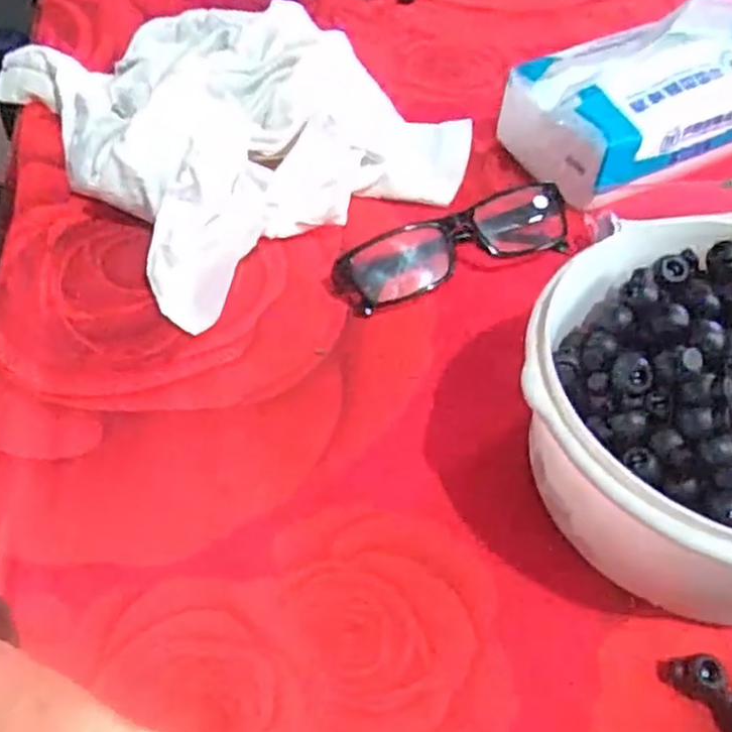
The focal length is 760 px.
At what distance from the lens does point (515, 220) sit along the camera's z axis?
0.441 meters

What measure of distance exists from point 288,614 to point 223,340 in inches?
5.65

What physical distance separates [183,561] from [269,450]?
63 millimetres

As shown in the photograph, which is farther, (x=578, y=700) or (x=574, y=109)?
(x=574, y=109)

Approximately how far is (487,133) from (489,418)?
243mm

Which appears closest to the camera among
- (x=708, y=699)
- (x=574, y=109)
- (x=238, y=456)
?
(x=708, y=699)

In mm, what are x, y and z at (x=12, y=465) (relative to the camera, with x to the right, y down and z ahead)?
(-152, 43, 328)

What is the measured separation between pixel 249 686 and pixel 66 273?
0.237 meters

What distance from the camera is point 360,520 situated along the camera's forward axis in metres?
0.317

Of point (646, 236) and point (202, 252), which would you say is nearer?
point (646, 236)

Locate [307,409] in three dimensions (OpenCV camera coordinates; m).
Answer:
(-0.027, 0.021, 0.353)

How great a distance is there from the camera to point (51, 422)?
34.1 cm

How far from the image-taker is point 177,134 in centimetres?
42.8

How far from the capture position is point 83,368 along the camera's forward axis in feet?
1.193

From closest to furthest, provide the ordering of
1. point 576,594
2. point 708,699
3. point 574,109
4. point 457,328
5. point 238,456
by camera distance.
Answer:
point 708,699 → point 576,594 → point 238,456 → point 457,328 → point 574,109

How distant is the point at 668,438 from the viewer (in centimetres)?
29.5

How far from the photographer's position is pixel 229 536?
12.01 inches

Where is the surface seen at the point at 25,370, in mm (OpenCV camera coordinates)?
(-160, 2, 360)

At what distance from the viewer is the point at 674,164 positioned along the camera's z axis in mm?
462

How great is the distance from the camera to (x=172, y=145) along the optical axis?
42.2 cm

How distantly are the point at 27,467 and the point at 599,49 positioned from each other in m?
0.399

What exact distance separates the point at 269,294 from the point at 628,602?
0.226m

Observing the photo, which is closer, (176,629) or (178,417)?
(176,629)
